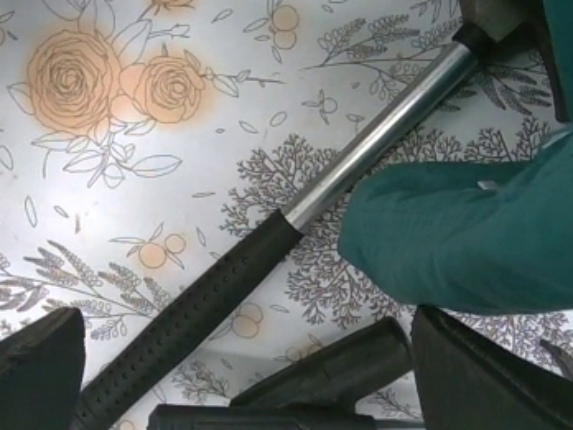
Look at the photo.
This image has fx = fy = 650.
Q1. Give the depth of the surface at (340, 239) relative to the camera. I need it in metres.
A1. 0.246

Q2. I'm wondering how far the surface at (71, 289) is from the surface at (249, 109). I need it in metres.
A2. 0.106

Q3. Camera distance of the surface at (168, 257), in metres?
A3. 0.261

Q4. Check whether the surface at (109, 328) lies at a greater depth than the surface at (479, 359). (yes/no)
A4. yes

